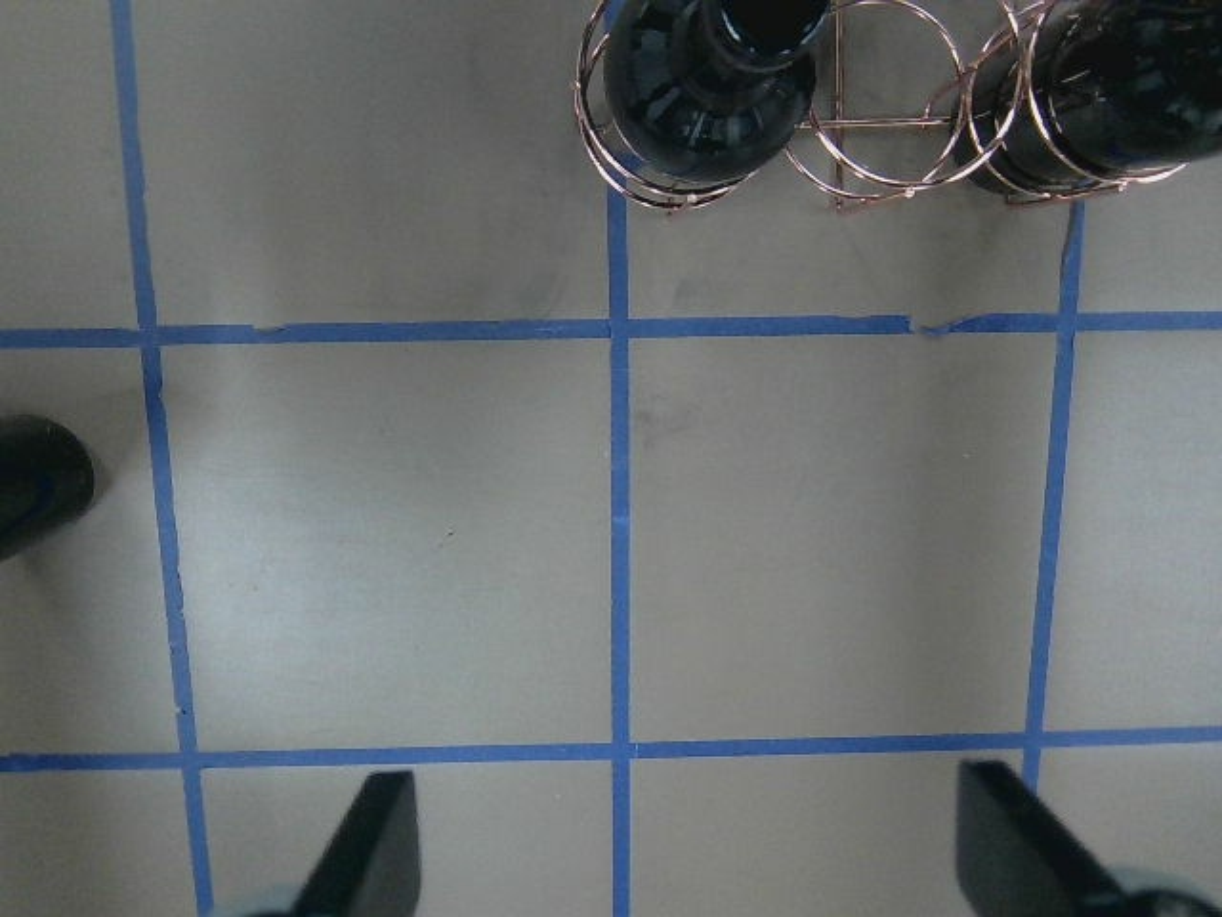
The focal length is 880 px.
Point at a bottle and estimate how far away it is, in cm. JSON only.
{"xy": [711, 77], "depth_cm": 25.5}
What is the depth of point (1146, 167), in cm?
32.1
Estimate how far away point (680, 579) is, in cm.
48.7
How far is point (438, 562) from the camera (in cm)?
48.3
